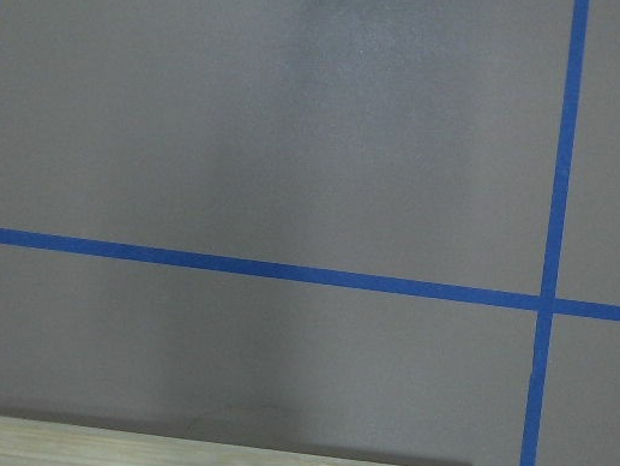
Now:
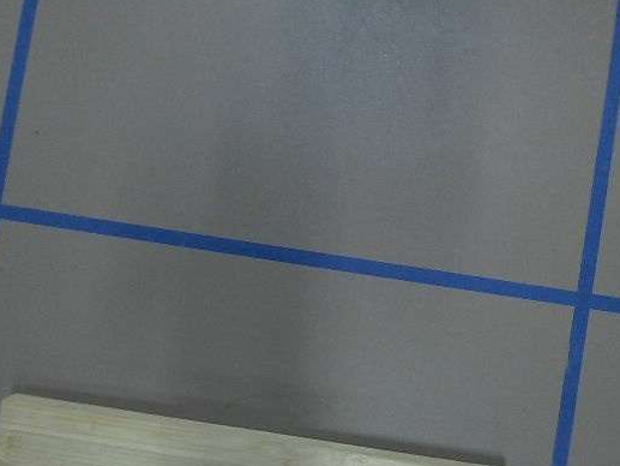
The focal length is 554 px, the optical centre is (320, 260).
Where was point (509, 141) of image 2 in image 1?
[469, 148]
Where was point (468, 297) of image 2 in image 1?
[432, 304]
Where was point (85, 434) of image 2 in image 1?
[51, 453]
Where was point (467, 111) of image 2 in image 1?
[426, 119]
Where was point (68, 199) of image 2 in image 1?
[30, 217]
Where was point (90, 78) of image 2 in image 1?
[49, 95]
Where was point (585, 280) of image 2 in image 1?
[548, 285]
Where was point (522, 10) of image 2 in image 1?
[479, 18]
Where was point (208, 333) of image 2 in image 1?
[173, 348]
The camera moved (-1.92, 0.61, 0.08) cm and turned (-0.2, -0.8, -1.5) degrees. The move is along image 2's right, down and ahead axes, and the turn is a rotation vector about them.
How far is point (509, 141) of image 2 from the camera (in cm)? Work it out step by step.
In image 1: (469, 148)
Lens distortion: small
Corrected for the turn = (469, 148) rotated by (0.2, 0.8, 1.5) degrees = (480, 150)
Shift in x = 480 - 509 = -29 px
Pixels from centre = 480 - 320 = 160 px
Depth = (focal length * move right - pixels from centre * move ahead) / shift = (554 * (-1.92) - 160 * 0.08) / (-29) = (-1063.68 - 12.8) / (-29) = -1076.48 / (-29) = 37.1 cm
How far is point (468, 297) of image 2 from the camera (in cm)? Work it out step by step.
In image 1: (432, 304)
Lens distortion: small
Corrected for the turn = (432, 304) rotated by (0.2, 0.8, 1.5) degrees = (439, 305)
Shift in x = 439 - 468 = -29 px
Pixels from centre = 439 - 320 = 119 px
Depth = (focal length * move right - pixels from centre * move ahead) / shift = (554 * (-1.92) - 119 * 0.08) / (-29) = (-1063.68 - 9.52) / (-29) = -1073.2 / (-29) = 37.0 cm
